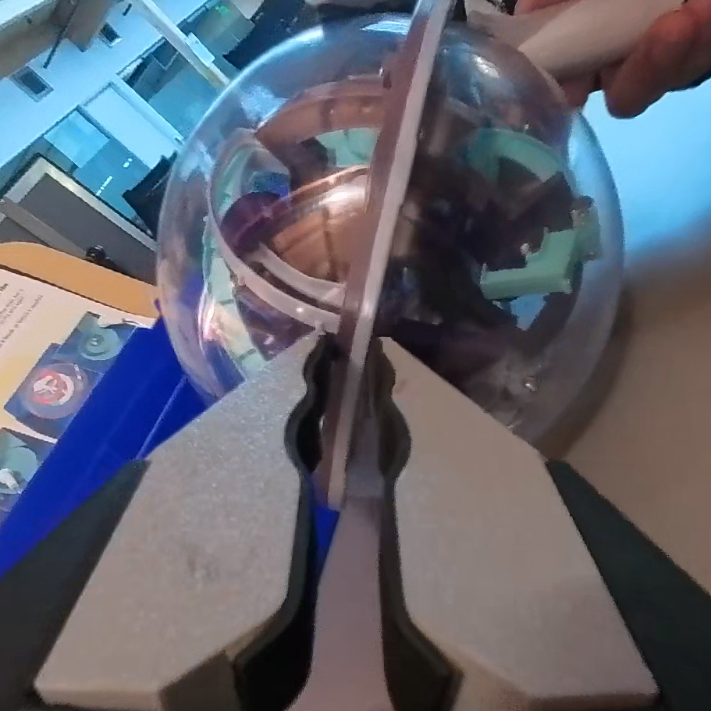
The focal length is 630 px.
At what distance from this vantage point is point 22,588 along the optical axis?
0.07 metres

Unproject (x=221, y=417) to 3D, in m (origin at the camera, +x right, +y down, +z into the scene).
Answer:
(-0.022, 0.011, 0.103)

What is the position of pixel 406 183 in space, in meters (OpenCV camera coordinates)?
(0.011, -0.036, 0.138)

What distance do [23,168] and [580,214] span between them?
3.453ft

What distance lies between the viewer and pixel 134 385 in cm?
46.9

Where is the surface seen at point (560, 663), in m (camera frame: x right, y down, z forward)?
(0.022, 0.033, 0.065)

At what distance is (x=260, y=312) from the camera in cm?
15.7

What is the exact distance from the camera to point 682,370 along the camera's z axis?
20.7 cm

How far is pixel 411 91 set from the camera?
0.14 meters

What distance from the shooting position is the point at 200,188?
0.17m

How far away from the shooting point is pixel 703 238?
24.2cm

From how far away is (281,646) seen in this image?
6.8 centimetres

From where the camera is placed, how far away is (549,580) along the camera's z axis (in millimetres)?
75
